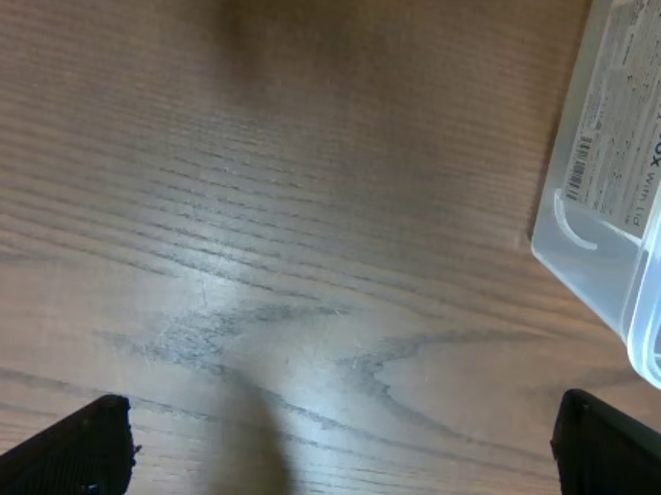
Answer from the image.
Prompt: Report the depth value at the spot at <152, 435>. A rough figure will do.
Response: about 0.26 m

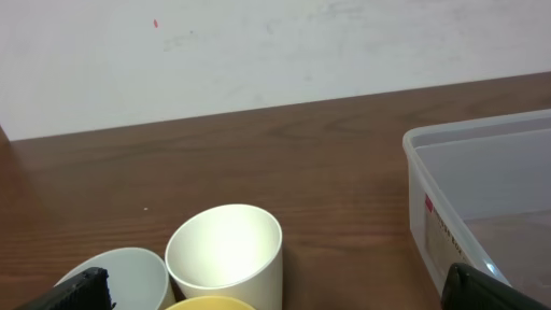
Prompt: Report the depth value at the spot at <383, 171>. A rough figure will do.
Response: about 0.41 m

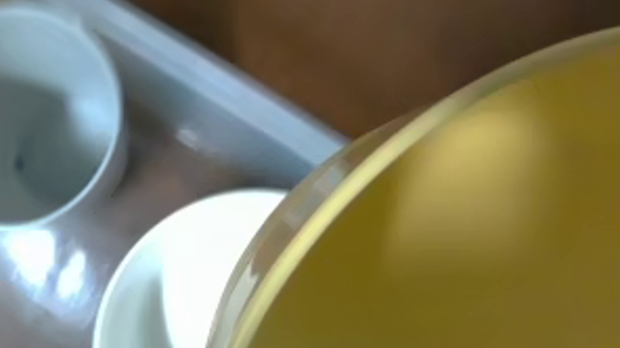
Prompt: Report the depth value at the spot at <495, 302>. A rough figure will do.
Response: about 0.14 m

